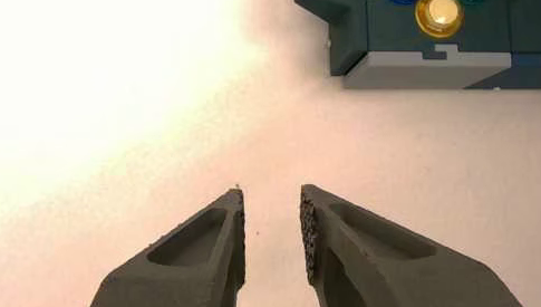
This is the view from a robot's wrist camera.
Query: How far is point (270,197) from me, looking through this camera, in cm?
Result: It's 40.2cm away.
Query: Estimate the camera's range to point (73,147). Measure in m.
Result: 0.391m or so.
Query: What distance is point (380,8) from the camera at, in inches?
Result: That's 13.1in.
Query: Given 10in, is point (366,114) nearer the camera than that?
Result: no
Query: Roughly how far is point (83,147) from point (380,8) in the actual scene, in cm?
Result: It comes to 25.7cm.
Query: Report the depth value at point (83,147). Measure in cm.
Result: 39.1cm from the camera.
